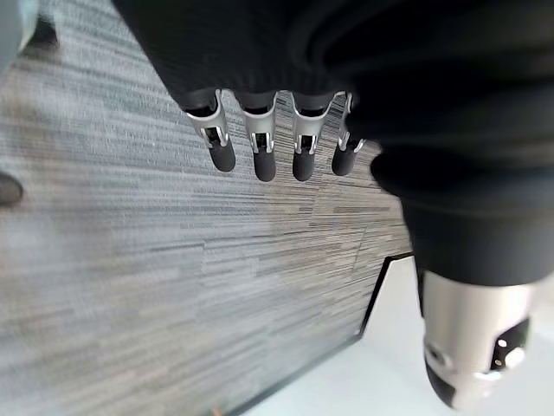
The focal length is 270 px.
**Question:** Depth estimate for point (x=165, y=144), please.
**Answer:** around 54.7 cm

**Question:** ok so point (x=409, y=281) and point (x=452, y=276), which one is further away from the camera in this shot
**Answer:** point (x=409, y=281)

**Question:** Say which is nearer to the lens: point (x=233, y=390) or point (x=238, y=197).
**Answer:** point (x=238, y=197)

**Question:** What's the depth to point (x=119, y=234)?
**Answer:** around 56.7 cm

